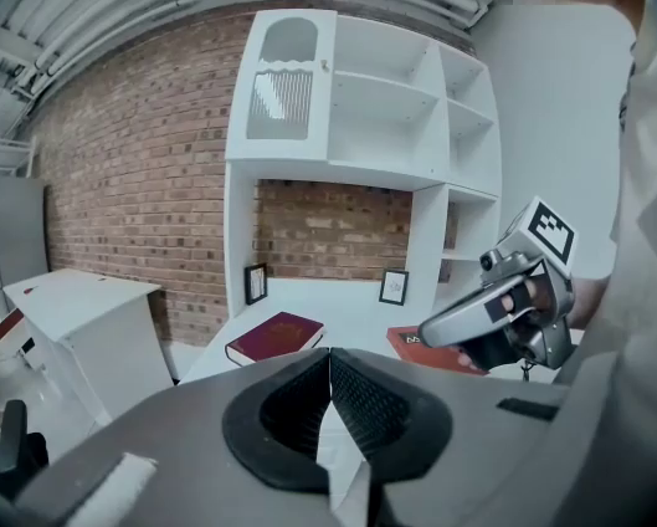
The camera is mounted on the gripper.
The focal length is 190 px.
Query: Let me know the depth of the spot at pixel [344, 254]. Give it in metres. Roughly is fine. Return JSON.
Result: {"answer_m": 0.89}
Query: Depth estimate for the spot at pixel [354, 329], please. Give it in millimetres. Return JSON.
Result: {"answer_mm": 601}
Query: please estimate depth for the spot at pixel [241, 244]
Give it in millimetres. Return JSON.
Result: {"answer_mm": 644}
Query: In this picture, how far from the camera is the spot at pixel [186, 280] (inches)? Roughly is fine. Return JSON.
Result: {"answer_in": 33}
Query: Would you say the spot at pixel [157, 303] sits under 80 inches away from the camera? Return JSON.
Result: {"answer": true}
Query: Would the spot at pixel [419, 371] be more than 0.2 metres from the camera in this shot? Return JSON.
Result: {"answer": false}
